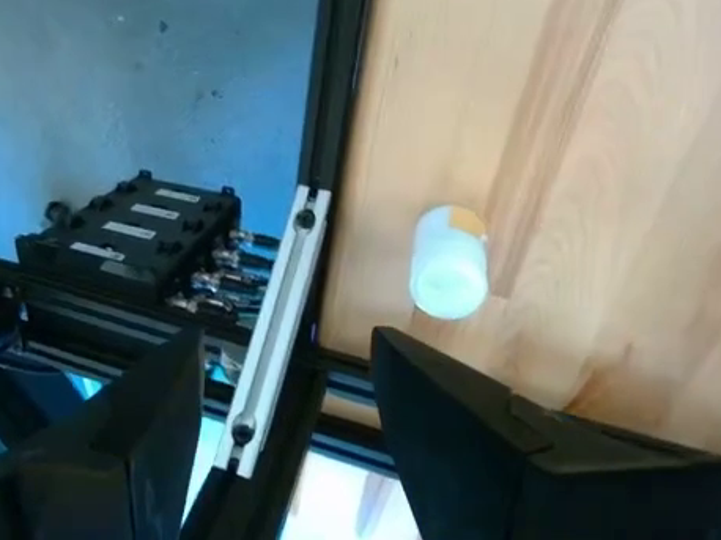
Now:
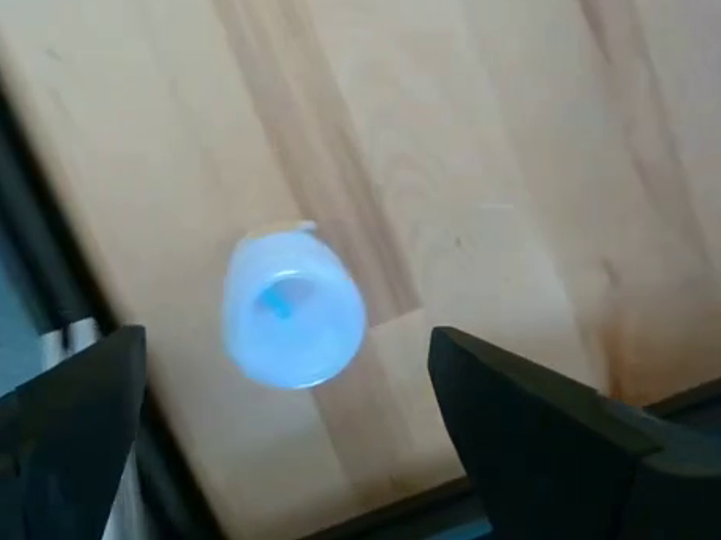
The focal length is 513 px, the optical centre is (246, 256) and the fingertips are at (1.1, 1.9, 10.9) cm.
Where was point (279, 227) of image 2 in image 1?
[467, 224]
